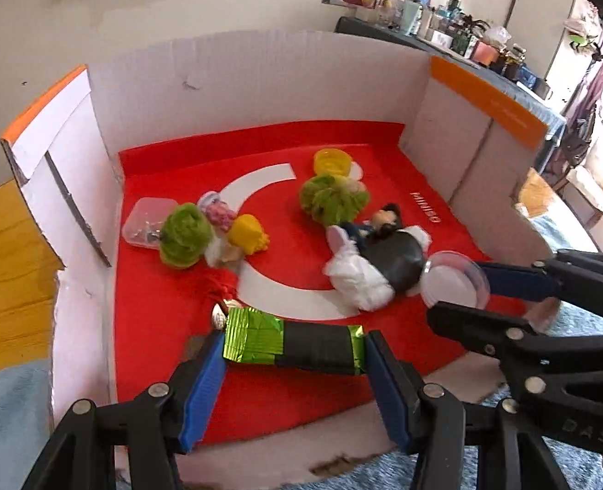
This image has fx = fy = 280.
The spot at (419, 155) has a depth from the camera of 247 millimetres.
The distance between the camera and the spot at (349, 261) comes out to 145 millimetres.
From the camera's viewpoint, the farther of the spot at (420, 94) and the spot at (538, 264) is the spot at (420, 94).
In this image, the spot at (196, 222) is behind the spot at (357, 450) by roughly 64 millimetres.
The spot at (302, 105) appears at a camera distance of 209 millimetres.
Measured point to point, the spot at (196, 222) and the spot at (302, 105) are 134 millimetres apart.
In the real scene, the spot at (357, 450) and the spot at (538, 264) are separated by 134 millimetres, point to point.
